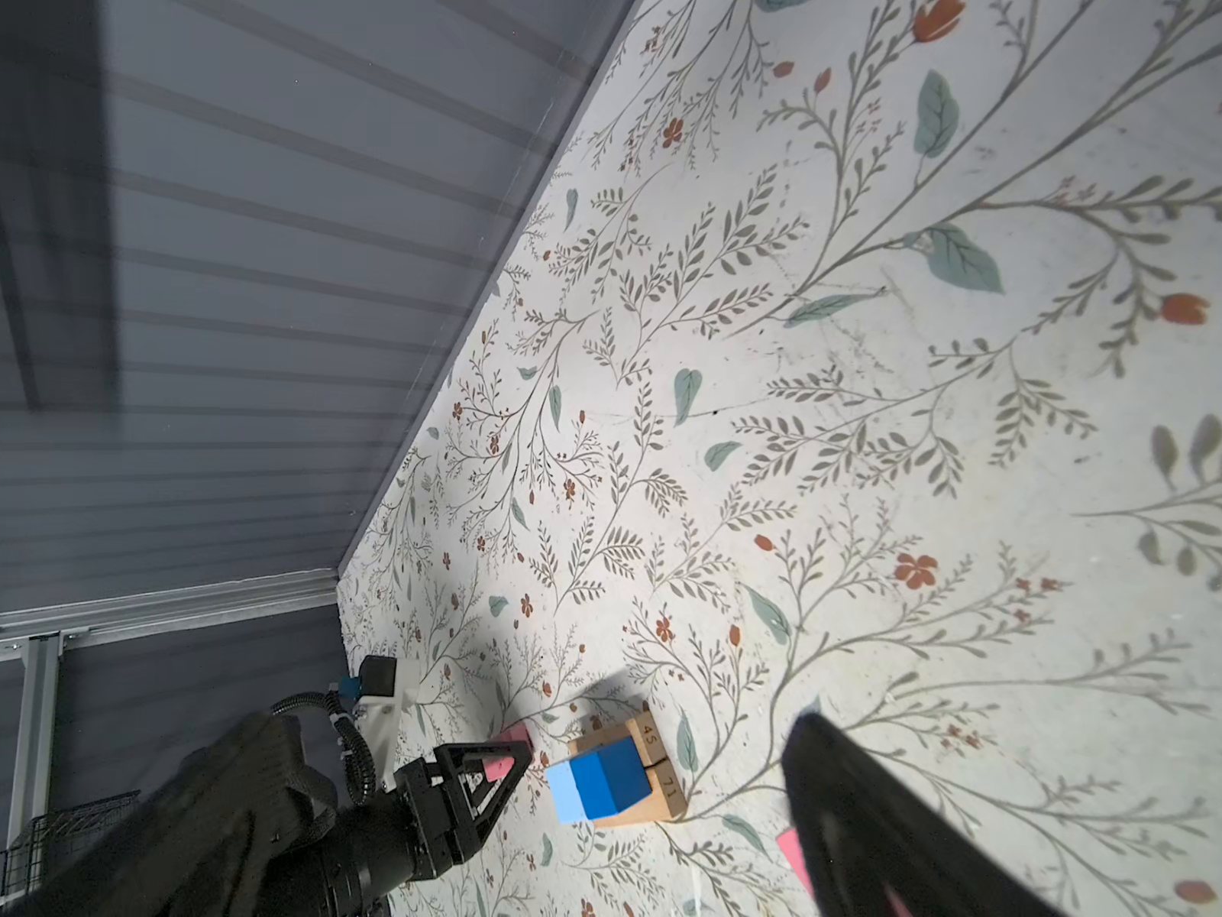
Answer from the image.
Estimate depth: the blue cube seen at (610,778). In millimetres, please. 289
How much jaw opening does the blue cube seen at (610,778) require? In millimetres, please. 41
